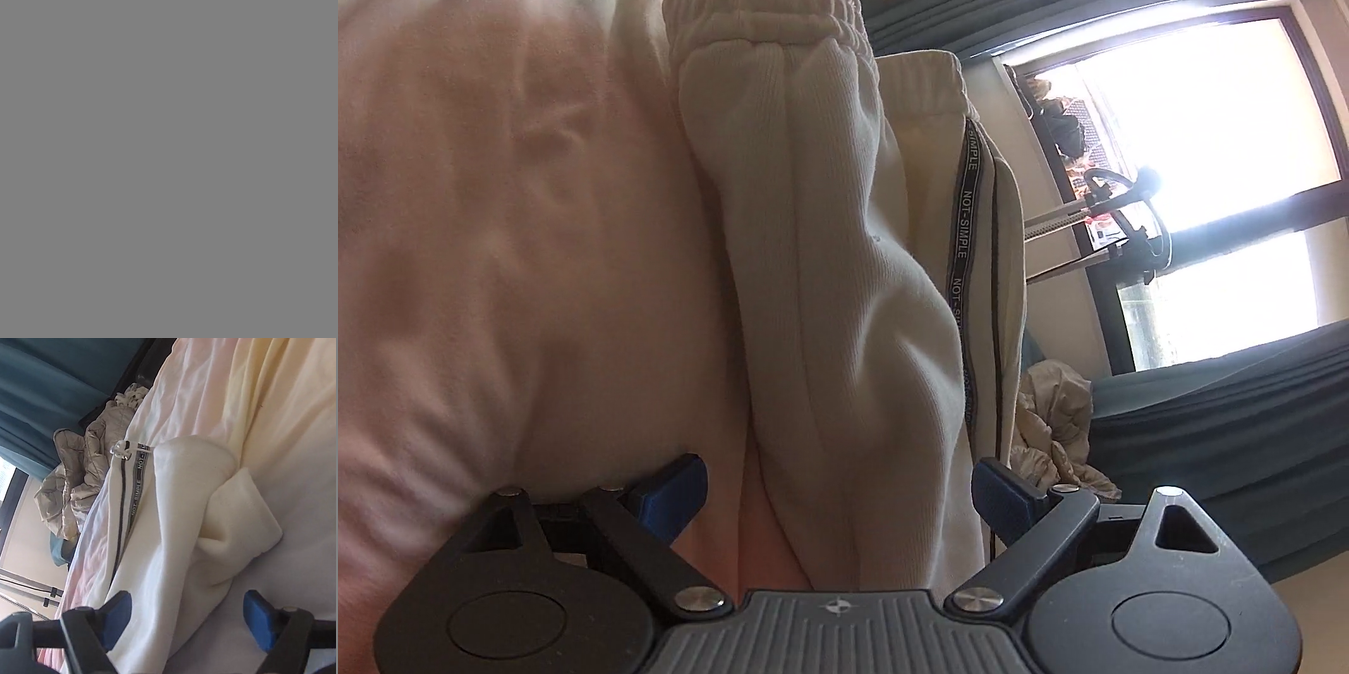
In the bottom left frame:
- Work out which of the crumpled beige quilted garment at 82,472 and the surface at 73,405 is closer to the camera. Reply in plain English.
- Measured from the camera, the closer of the crumpled beige quilted garment at 82,472 and the surface at 73,405 is the crumpled beige quilted garment at 82,472.
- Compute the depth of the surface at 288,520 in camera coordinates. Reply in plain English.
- The camera's distance to the surface at 288,520 comes out to 0.17 m.
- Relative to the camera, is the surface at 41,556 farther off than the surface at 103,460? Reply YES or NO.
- YES
